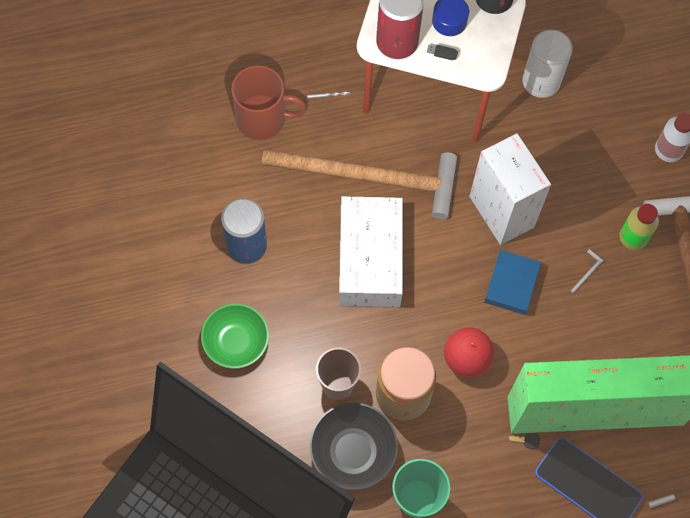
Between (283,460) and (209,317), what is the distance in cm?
33.3

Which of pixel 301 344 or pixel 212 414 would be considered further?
pixel 301 344

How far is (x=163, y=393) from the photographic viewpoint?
74.76 inches

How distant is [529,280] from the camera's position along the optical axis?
2102 mm

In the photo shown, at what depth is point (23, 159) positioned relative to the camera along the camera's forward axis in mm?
2189

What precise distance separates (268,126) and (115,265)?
1.115ft

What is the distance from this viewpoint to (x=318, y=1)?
2.307m

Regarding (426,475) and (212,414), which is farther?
(426,475)

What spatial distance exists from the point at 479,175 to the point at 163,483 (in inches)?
27.00

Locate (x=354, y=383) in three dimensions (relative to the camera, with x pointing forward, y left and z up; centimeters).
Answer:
(196.6, -1.5, -18.7)

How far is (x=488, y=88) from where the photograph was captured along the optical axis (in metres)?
2.015

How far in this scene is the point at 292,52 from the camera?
226.9 cm

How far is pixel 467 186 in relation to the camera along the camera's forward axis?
2.184 m

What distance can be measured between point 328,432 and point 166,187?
19.58 inches

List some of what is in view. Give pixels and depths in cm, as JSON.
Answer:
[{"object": "box", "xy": [601, 394], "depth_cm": 186.4}, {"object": "bottle", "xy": [674, 138], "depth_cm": 213.7}]

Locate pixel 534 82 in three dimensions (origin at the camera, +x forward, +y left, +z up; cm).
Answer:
(220.4, -31.9, 29.7)

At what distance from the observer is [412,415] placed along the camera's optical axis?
6.593 feet

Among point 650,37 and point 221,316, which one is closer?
point 221,316
